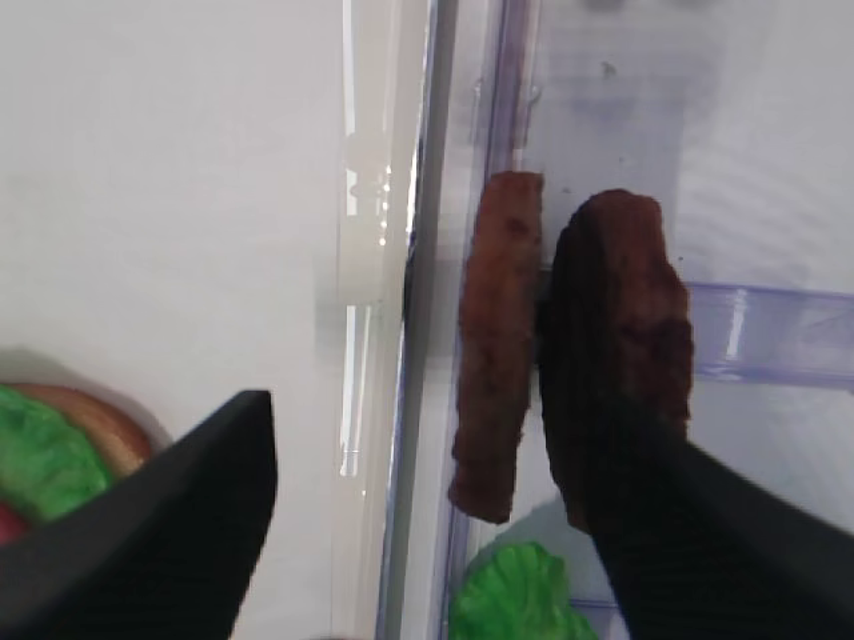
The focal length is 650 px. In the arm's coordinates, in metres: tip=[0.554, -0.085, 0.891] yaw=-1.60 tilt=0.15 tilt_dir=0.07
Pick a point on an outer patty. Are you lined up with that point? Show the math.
Outer patty: at (622, 334)
Going straight down, the gripper lands at: (431, 298)
Gap right in the image ≈ 0.041 m
Gap up in the image ≈ 0.015 m, ignoring height (the point only appears below the landing spot because of the viewpoint)
Image right, in the arm's axes = (cos(yaw), sin(yaw)) = (cos(-1.60), sin(-1.60)) = (-0.029, -1.000)
Image up, in the arm's axes = (-sin(yaw), cos(yaw)) = (1.000, -0.029)
Move = gap right · image right + gap up · image up = 0.041 · (-0.029, -1.000) + 0.015 · (1.000, -0.029) = (0.014, -0.041) m
Target = tip + move = (0.554, -0.085) + (0.014, -0.041) = (0.568, -0.126) m
Length of the move = √(0.014² + (-0.041)²) = 0.043 m
Lined up (within 0.02 m)? 0.043 ≥ 0.02, so no
